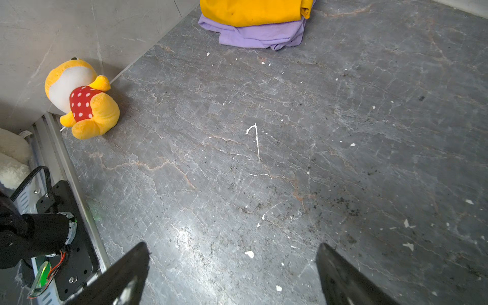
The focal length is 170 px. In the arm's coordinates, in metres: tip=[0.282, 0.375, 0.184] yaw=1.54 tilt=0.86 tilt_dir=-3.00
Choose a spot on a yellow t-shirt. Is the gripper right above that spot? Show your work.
Yellow t-shirt: at (236, 13)
Where the gripper would land: (260, 234)
Gap right in the picture ≈ -0.023 m
Gap up in the picture ≈ 0.357 m
Picture right, in the arm's axes = (cos(yaw), sin(yaw)) = (cos(1.54), sin(1.54)) = (0.031, 1.000)
Picture up, in the arm's axes = (-sin(yaw), cos(yaw)) = (-1.000, 0.031)
Move = gap right · picture right + gap up · picture up = -0.023 · (0.031, 1.000) + 0.357 · (-1.000, 0.031) = (-0.358, -0.012) m
Goal = tip + move = (0.282, 0.375) + (-0.358, -0.012) = (-0.076, 0.363) m
Distance to move = √((-0.358)² + (-0.012)²) = 0.358 m
Lined up (within 0.02 m)? 0.358 ≥ 0.02, so no
